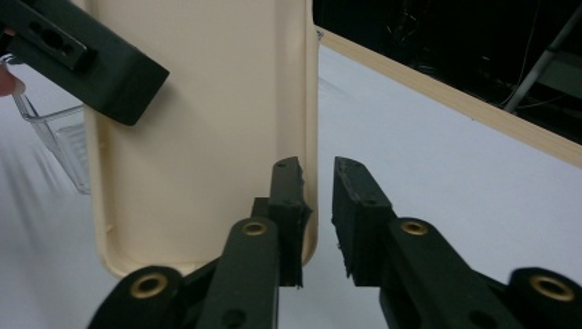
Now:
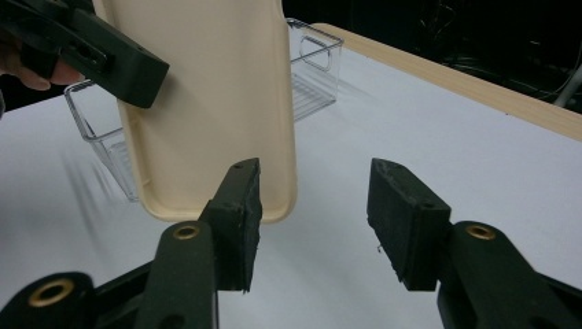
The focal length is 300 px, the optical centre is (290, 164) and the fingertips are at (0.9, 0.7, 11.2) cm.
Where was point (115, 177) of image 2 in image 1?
[63, 164]
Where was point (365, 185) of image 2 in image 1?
[330, 184]
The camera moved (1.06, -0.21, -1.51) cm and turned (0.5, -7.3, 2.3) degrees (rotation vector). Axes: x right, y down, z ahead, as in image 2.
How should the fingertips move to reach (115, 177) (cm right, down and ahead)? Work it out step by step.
Match in image 1: (63, 164)
Lens distortion: small
Corrected for the turn = (63, 164) rotated by (-0.5, 7.3, -2.3) degrees = (118, 174)
Shift in x = 118 - 115 = 3 px, too small to triangulate
Estimated depth ≈ 24.8 cm
Right of the camera = (x - centre x) * depth / focal length = (115 - 290) * 24.8 / 300 = -14.5 cm
Down from the camera = (y - centre y) * depth / focal length = (177 - 164) * 24.8 / 300 = 1.1 cm
From the fingertips = (right, down, depth) - fingertips = (-14.5, 1.1, 24.8) - (0.9, 0.7, 11.2) = (-15.4, 0.4, 13.6) cm
Would closing now pinch that exact spot? no
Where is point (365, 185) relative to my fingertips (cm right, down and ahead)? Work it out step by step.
Match in image 1: (330, 184)
Lens distortion: small
Corrected for the turn = (330, 184) rotated by (-0.5, 7.3, -2.3) degrees = (371, 185)
Shift in x = 371 - 365 = 6 px, too small to triangulate
Estimated depth ≈ 26.4 cm
Right of the camera = (x - centre x) * depth / focal length = (365 - 290) * 26.4 / 300 = 6.6 cm
Down from the camera = (y - centre y) * depth / focal length = (185 - 164) * 26.4 / 300 = 1.8 cm
From the fingertips = (right, down, depth) - fingertips = (6.6, 1.8, 26.4) - (0.9, 0.7, 11.2) = (5.7, 1.1, 15.2) cm
Would closing now pinch that exact spot? no
